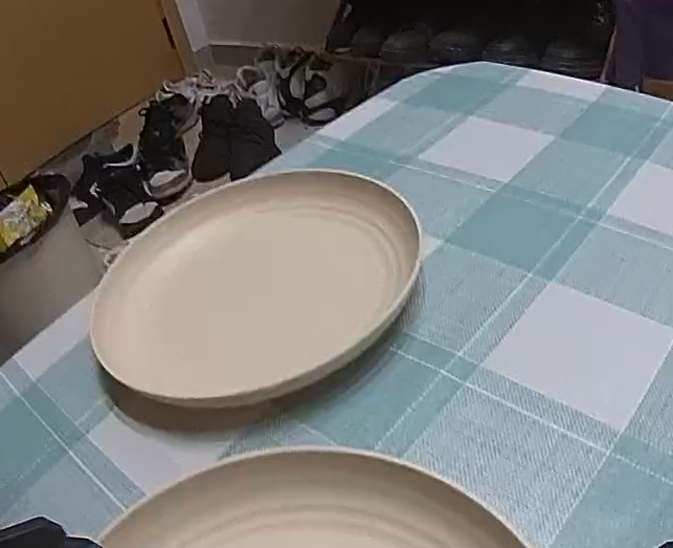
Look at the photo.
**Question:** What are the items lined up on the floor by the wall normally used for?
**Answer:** They are shoes, worn to protect the feet when walking.

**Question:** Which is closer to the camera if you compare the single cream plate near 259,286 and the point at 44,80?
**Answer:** The single cream plate near 259,286 is closer.

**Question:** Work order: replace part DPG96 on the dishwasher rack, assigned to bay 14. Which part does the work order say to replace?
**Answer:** DPG96

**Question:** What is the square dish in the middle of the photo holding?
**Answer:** It's round, and it's empty.

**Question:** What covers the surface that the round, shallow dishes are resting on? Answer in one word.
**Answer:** Tablecloth

